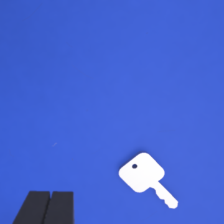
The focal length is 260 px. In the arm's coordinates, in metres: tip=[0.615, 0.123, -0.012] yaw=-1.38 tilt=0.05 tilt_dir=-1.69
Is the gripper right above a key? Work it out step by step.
Key: at (145, 176)
Going straight down, the gripper lands at: (65, 131)
Offset right in the picture ≈ 0.052 m
Offset up in the picture ≈ -0.031 m
Picture right, in the arm's axes = (cos(yaw), sin(yaw)) = (cos(-1.38), sin(-1.38)) = (0.190, -0.982)
Picture up, in the arm's axes = (-sin(yaw), cos(yaw)) = (0.982, 0.190)
Move = offset right × picture right + offset up × picture up = 0.052 × (0.190, -0.982) + (-0.031) × (0.982, 0.190) = (-0.021, -0.057) m
Target = tip + move = (0.615, 0.123) + (-0.021, -0.057) = (0.594, 0.066) m
Length of the move = √((-0.021)² + (-0.057)²) = 0.061 m
Lined up (within 0.02 m)? 0.061 ≥ 0.02, so no
